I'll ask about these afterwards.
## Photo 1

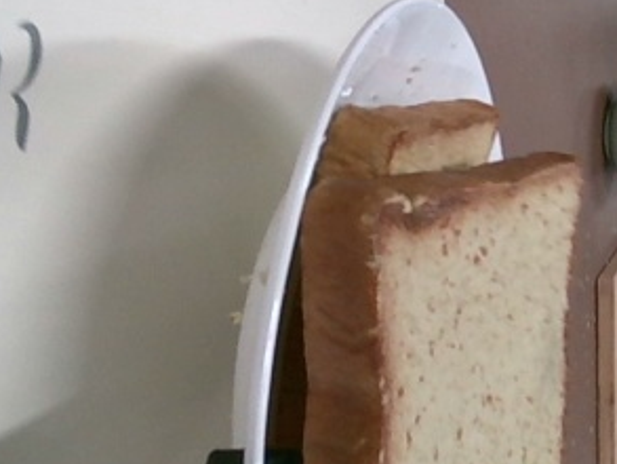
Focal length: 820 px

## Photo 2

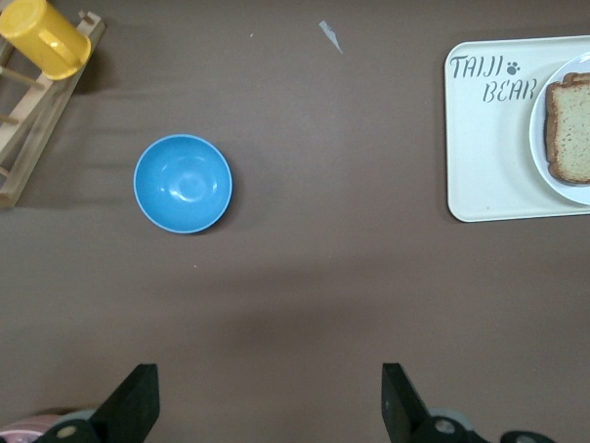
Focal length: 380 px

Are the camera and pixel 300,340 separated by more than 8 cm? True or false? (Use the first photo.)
true
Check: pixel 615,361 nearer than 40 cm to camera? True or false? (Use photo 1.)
false
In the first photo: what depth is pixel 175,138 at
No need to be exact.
24 cm
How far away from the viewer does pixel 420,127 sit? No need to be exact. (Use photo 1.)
20 cm
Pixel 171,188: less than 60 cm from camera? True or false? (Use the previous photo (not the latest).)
true
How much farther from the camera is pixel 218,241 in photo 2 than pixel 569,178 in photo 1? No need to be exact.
34 cm
